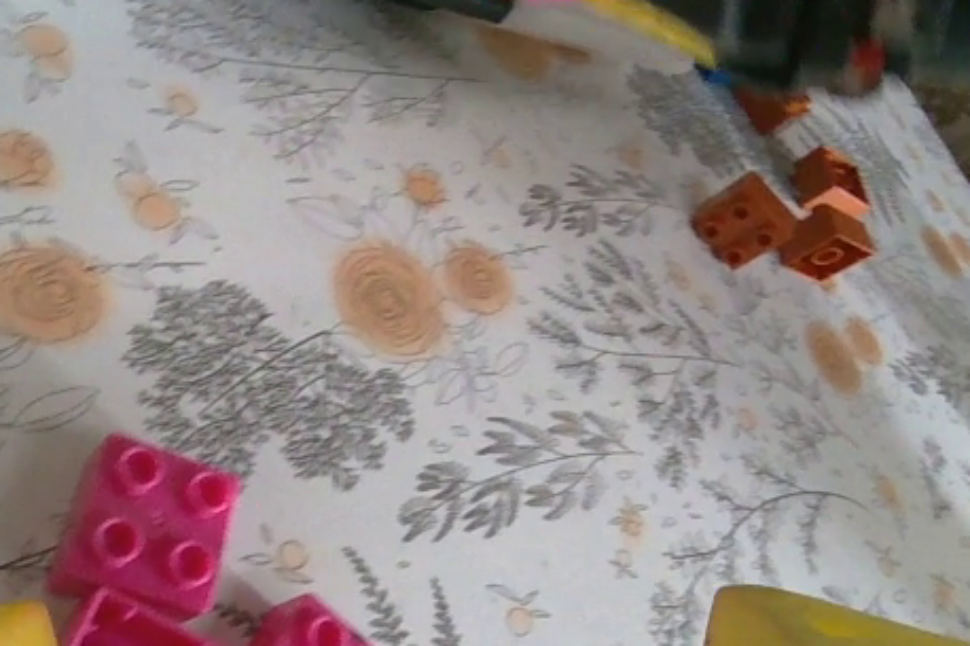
**Question:** If the goal is to get the magenta-pink lego at pixel (142, 539) nearer the photo's vertical midline, should I tap its right or left side?
**Answer:** left

**Question:** Of the two upright gridlines in a rule-of-thirds overlay, which one, right or left, is closer to the magenta-pink lego at pixel (142, 539)?
**Answer:** left

